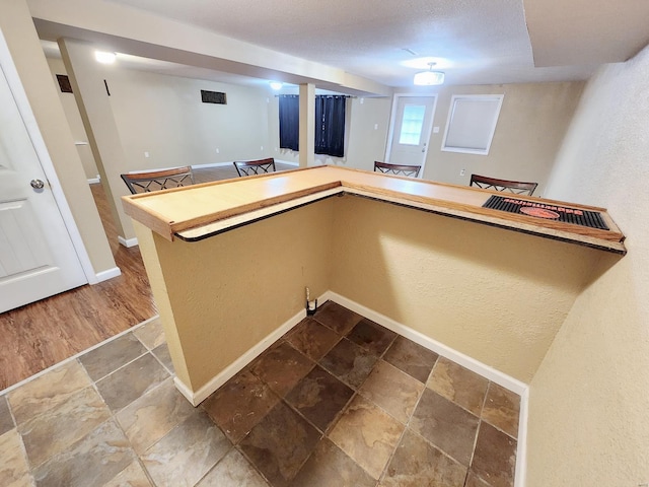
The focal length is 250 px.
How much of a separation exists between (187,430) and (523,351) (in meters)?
1.78

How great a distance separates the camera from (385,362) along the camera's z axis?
64.1 inches

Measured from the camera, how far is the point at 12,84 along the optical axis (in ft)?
5.17

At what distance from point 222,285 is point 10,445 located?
1.13 meters

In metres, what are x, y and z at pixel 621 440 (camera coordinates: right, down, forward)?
(0.70, 0.46, 0.60)

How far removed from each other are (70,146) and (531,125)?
6.23m

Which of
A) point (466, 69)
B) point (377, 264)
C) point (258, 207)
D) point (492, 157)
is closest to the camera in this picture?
point (258, 207)

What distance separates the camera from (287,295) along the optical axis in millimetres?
1730

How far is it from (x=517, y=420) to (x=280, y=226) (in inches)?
64.7

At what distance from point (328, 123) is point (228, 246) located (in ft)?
22.1

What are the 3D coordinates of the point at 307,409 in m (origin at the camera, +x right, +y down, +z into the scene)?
(-0.09, 0.88, 1.35)

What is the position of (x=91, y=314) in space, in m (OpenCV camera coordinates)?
(-1.76, 0.53, 1.92)

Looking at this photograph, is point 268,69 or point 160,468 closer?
point 160,468

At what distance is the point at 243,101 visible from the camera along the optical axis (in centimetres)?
755

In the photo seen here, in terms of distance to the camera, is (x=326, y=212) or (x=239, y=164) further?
(x=239, y=164)

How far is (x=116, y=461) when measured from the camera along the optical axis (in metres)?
1.10

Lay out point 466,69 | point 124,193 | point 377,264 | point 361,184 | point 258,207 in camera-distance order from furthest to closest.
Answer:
point 466,69 > point 124,193 > point 377,264 > point 361,184 > point 258,207

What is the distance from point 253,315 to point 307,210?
723 mm

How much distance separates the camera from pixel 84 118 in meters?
2.35

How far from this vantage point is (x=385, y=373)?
5.11 ft

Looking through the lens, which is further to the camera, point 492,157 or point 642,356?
point 492,157

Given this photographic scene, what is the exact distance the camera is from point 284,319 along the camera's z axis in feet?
5.82

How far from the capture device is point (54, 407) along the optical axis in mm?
1287
